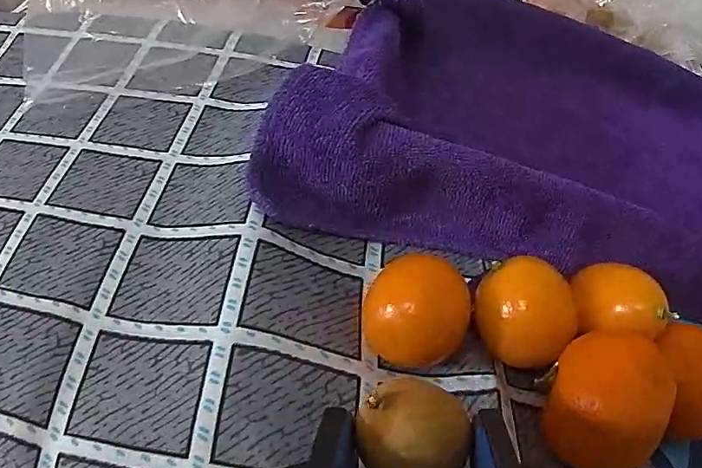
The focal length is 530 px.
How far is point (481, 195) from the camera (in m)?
0.173
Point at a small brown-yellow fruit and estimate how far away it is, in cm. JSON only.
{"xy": [412, 428], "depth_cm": 10.8}
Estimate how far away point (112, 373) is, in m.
0.128
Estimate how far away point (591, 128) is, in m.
0.278
